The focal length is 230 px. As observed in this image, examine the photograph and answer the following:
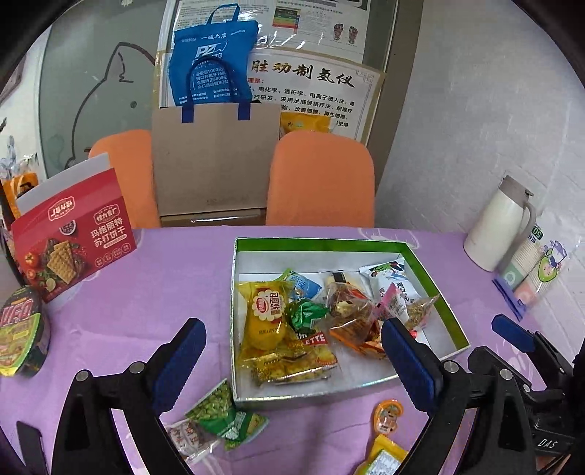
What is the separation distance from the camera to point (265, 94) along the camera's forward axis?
738 millimetres

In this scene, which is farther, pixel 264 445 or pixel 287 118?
pixel 287 118

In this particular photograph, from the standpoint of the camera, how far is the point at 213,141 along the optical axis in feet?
2.00

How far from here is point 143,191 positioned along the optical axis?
63.6cm

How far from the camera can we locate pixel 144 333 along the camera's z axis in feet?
0.77

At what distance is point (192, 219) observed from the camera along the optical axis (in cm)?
73.1

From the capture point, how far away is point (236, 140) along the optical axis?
2.073 ft

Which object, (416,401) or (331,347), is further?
(331,347)

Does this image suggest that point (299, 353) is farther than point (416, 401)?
Yes

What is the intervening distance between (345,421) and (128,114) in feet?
4.03

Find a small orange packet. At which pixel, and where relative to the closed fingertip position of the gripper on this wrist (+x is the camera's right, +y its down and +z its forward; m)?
(387, 417), offset (0.102, 0.141, 0.054)

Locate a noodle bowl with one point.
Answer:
(22, 339)

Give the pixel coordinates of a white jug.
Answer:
(501, 227)

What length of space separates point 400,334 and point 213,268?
306mm

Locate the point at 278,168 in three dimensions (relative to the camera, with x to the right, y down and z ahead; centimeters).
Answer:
(-4.4, -25.9, 62.4)

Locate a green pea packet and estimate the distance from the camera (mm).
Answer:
[219, 413], 160 mm

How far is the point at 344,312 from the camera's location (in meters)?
0.25

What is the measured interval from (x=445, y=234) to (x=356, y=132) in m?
0.65

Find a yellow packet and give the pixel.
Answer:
(384, 456)

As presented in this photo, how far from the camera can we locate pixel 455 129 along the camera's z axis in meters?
0.56

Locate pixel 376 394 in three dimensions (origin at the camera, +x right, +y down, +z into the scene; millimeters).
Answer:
(99, 166, 222)

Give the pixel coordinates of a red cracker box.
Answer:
[73, 238]

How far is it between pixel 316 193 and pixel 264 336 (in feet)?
1.84
